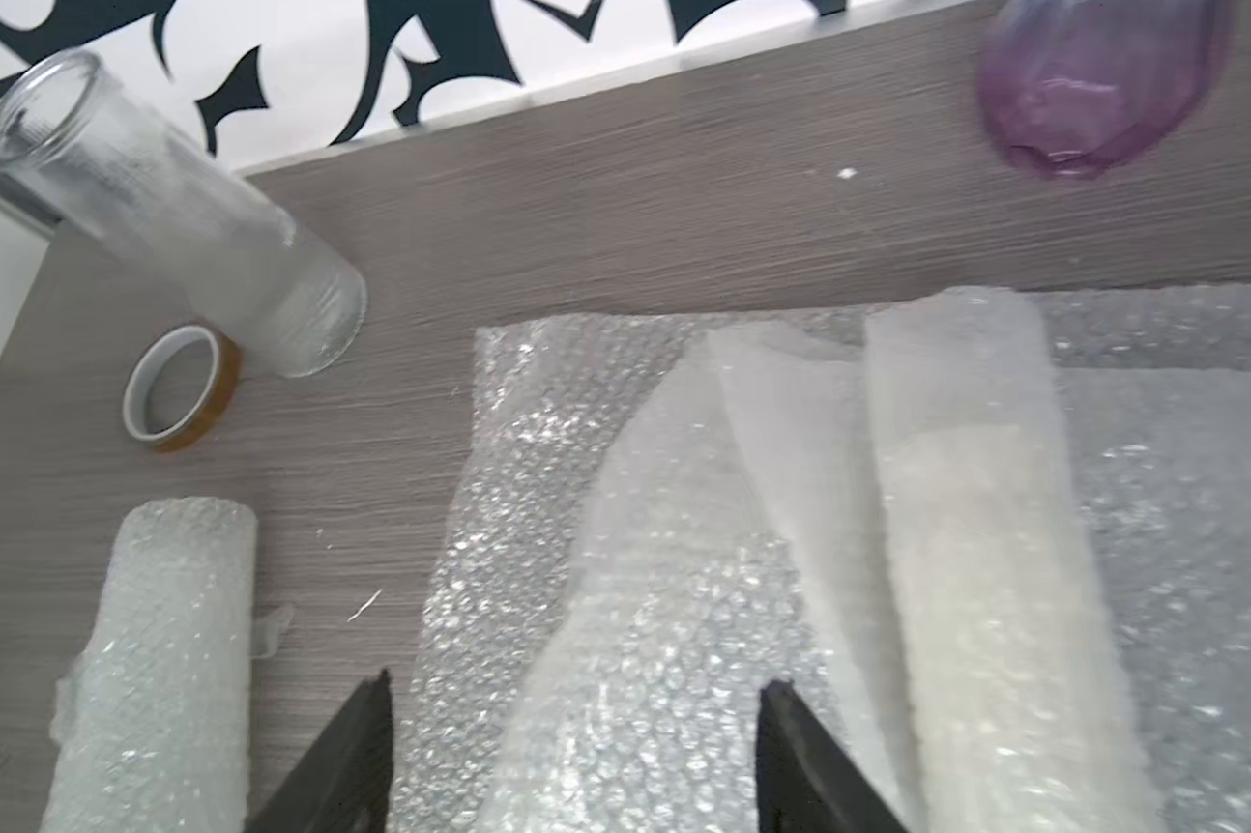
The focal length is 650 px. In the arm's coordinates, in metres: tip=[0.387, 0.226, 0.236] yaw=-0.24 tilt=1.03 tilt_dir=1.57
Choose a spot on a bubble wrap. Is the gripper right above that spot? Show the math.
Bubble wrap: at (149, 788)
Where the gripper would land: (776, 729)
Error right in the image: about -0.263 m
Error up in the image: about -0.023 m
Image right, in the arm's axes = (cos(yaw), sin(yaw)) = (cos(-0.24), sin(-0.24)) = (0.971, -0.238)
Image up, in the arm's axes = (-sin(yaw), cos(yaw)) = (0.238, 0.971)
Move = error right * image right + error up * image up = -0.263 * (0.971, -0.238) + (-0.023) * (0.238, 0.971) = (-0.261, 0.040) m
Target = tip + move = (0.387, 0.226) + (-0.261, 0.040) = (0.126, 0.266) m
Length of the move = sqrt((-0.261)^2 + 0.040^2) = 0.264 m
Lined up (within 0.02 m)? 0.264 >= 0.02, so no
